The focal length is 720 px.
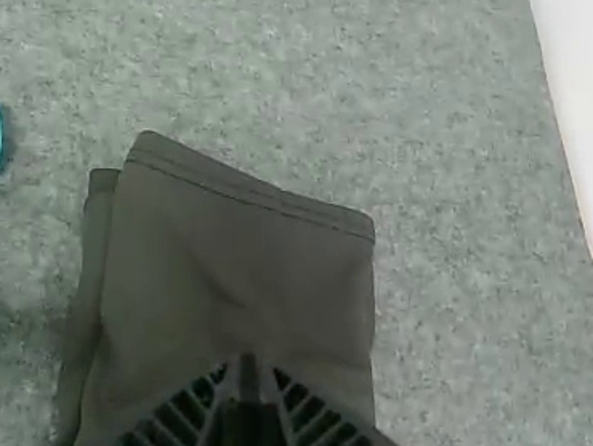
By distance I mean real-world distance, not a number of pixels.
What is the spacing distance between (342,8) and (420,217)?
6.36 inches

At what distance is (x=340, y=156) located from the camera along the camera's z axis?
0.471 m

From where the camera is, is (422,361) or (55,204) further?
(422,361)

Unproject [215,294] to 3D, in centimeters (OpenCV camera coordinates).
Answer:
(-4.2, 3.7, 37.1)

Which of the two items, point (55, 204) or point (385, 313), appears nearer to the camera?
point (55, 204)

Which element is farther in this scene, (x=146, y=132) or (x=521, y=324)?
(x=521, y=324)

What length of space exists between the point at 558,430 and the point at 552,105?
265mm

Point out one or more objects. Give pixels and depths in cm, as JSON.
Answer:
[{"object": "dark green shirt", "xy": [244, 276], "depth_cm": 38.1}]

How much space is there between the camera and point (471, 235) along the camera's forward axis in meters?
0.497

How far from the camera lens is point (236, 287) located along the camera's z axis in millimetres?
377

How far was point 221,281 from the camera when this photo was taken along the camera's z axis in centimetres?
37.4

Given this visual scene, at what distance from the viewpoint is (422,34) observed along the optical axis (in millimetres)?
551

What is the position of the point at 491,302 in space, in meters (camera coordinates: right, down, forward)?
(0.131, 0.053, 0.483)

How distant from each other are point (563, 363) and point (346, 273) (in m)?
0.191

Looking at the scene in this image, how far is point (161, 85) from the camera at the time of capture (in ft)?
1.407

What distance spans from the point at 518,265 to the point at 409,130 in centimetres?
12.2

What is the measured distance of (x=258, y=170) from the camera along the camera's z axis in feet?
1.436

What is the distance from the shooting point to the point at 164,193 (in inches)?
14.64
